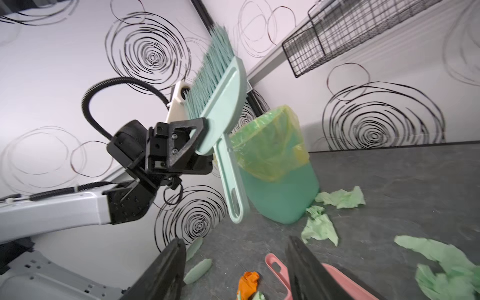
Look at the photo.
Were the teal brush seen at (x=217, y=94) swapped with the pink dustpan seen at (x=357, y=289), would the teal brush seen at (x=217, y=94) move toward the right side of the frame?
yes

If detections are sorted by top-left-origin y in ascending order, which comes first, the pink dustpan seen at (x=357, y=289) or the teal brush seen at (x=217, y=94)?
the teal brush

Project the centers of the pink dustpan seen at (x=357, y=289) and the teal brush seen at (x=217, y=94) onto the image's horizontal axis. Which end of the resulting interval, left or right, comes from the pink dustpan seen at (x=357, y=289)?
right

